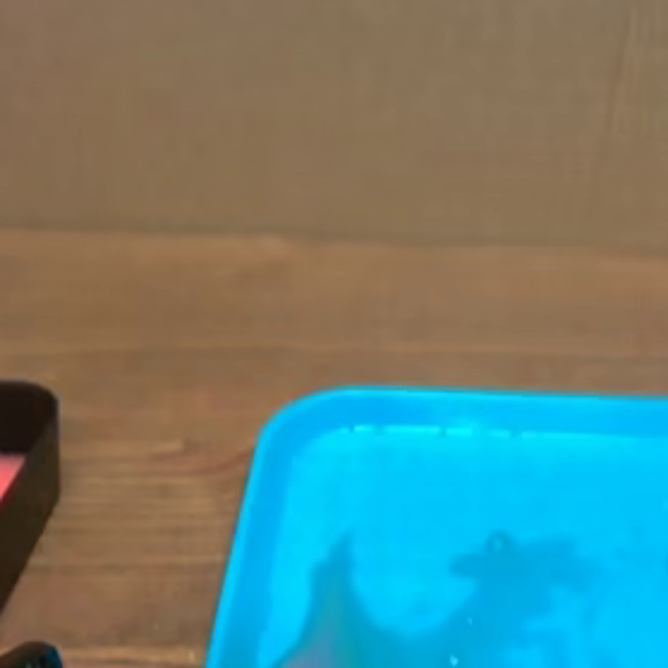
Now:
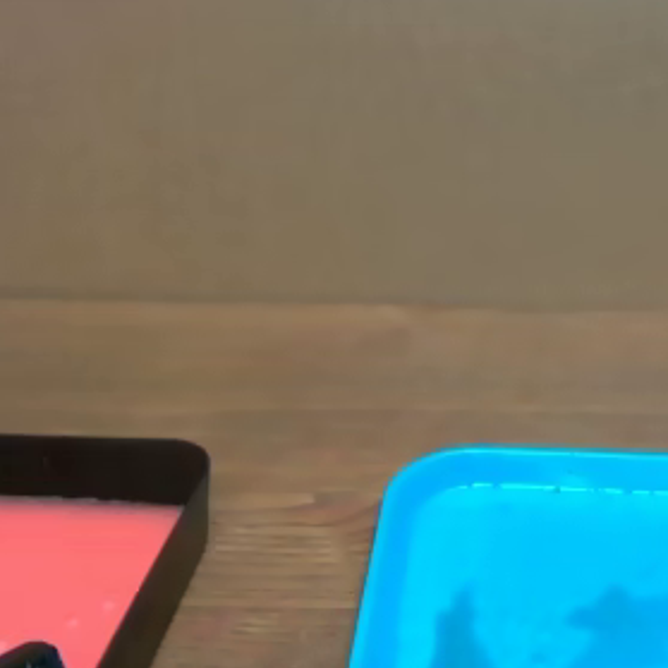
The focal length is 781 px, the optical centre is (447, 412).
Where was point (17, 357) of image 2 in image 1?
out of view
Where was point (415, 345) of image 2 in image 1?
[297, 281]
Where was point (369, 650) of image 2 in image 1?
[237, 607]
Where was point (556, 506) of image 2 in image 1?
[442, 450]
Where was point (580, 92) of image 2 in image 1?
[473, 11]
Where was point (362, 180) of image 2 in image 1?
[238, 99]
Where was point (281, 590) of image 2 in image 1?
[142, 545]
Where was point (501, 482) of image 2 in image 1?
[385, 425]
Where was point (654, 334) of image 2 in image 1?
[546, 272]
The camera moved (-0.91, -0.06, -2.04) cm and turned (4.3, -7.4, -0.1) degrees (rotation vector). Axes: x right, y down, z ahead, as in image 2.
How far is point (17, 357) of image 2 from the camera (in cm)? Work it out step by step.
In image 1: out of view, so can't triangulate
Estimated depth ≈ 54.1 cm
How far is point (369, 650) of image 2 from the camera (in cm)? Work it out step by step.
In image 1: (237, 607)
Lens distortion: small
Corrected for the turn = (237, 607) rotated by (-4.3, 7.4, 0.1) degrees = (338, 664)
Disparity in x = 338 − 369 = -31 px
Pixels from centre = 338 − 447 = -109 px
Depth = (focal length × move right − pixels from centre × move ahead) / disparity = (781 × (-0.91) − (-109) × (-2.04)) / (-31) = (-710.71 − 222.36) / (-31) = -933.07 / (-31) = 30.1 cm
